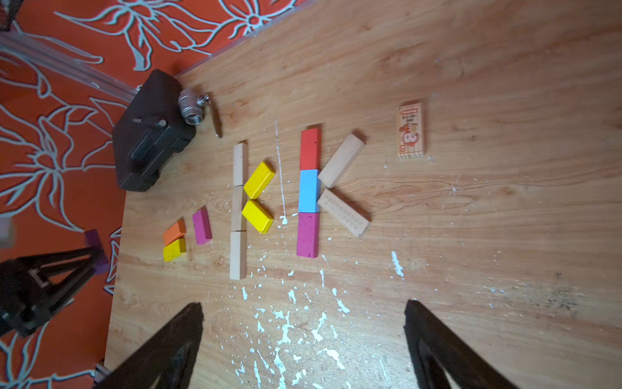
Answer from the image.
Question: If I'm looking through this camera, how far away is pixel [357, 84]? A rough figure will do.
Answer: 33 centimeters

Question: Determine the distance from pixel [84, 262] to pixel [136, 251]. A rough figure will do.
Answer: 27 centimeters

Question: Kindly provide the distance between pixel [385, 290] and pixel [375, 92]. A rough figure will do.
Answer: 25 centimeters

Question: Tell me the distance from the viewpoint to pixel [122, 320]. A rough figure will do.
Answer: 56 centimeters

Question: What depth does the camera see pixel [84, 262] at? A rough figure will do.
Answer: 34 centimeters

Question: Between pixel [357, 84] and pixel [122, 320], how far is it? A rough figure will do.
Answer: 75 centimeters

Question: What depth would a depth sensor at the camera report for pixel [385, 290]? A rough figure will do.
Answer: 27 centimeters

